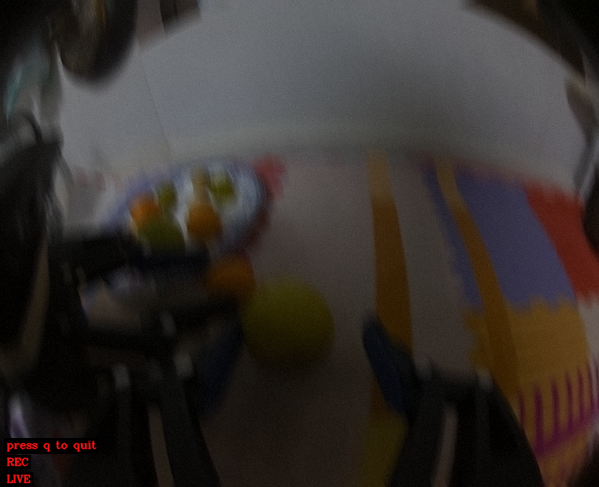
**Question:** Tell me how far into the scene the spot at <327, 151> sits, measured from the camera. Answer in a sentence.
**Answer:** The depth is 26.6 cm.

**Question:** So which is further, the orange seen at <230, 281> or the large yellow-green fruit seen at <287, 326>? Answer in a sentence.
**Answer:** The orange is deeper.

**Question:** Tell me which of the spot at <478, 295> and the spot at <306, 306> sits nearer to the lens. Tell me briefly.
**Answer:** Looks like the spot at <306, 306>.

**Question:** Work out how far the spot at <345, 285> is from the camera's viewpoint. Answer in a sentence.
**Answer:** I'd estimate 16.0 cm.

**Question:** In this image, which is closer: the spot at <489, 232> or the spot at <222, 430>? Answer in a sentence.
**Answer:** That's the spot at <222, 430>.

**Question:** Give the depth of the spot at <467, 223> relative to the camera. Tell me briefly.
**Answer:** Estimated at 18.4 cm.

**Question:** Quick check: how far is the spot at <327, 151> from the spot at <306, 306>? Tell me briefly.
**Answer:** Around 22.5 cm.

